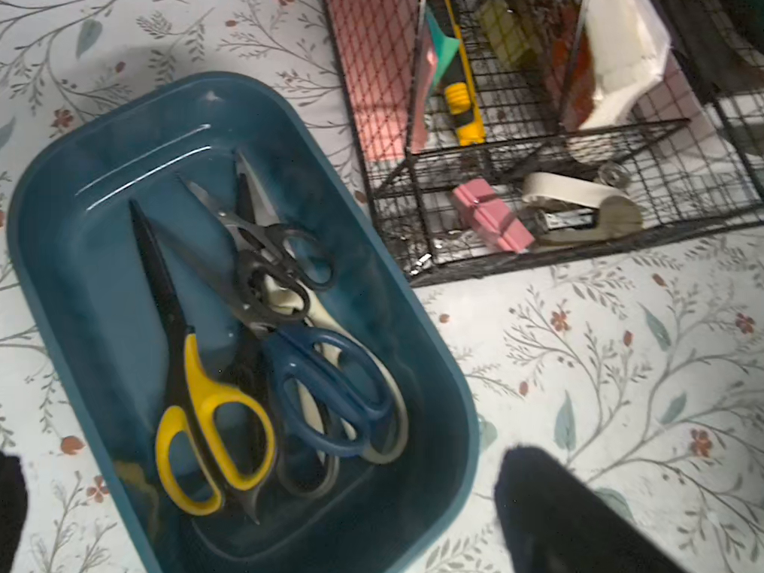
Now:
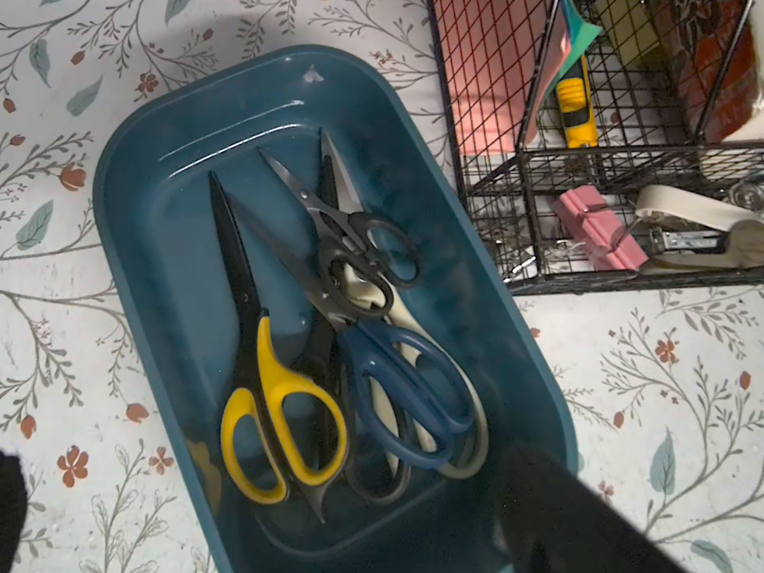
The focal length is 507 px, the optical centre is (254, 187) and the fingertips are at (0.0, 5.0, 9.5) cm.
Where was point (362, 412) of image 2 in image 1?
[287, 414]
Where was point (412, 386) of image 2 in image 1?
[331, 382]
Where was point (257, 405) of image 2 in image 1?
[189, 421]
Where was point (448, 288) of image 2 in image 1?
[361, 286]
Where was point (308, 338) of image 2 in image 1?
[236, 350]
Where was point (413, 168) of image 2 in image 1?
[319, 178]
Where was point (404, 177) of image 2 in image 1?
[313, 187]
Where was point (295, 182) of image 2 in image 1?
[213, 202]
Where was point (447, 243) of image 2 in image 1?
[356, 245]
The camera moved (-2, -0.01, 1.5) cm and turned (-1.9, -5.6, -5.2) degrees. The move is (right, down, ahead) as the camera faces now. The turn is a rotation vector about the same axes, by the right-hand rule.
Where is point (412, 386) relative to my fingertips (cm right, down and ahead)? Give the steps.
Match in image 1: (331, 382)
Lens distortion: small
Without the rotation = (331, 382) rotated by (1.9, 5.6, 5.2) degrees = (364, 375)
Shift in x = 364 - 412 = -48 px
Pixels from centre = 364 - 254 = 110 px
Depth = (focal length · move right - pixels from centre · move ahead) / shift = (507 · (-2) - 110 · 1.5) / (-48) = (-1014 - 165) / (-48) = -1179 / (-48) = 24.6 cm
Right of the camera ≈ 7.7 cm
Down from the camera ≈ 9.1 cm
Offset = (right, down, depth) - fingertips = (7.7, 9.1, 24.6) - (0.0, 5.0, 9.5) = (7.7, 4.1, 15.1) cm
Is that point where the fingertips would close? no
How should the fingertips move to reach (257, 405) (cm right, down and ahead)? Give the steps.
Match in image 1: (189, 421)
Lens distortion: small
Without the rotation = (189, 421) rotated by (1.9, 5.6, 5.2) degrees = (220, 394)
Shift in x = 220 - 257 = -37 px
Pixels from centre = 220 - 254 = -34 px
Depth = (focal length · move right - pixels from centre · move ahead) / shift = (507 · (-2) - (-34) · 1.5) / (-37) = (-1014 - (-51)) / (-37) = -963 / (-37) = 26.0 cm
Right of the camera ≈ 0.2 cm
Down from the camera ≈ 10.5 cm
Offset = (right, down, depth) - fingertips = (0.2, 10.5, 26.0) - (0.0, 5.0, 9.5) = (0.2, 5.5, 16.5) cm
Is that point where the fingertips would close? no
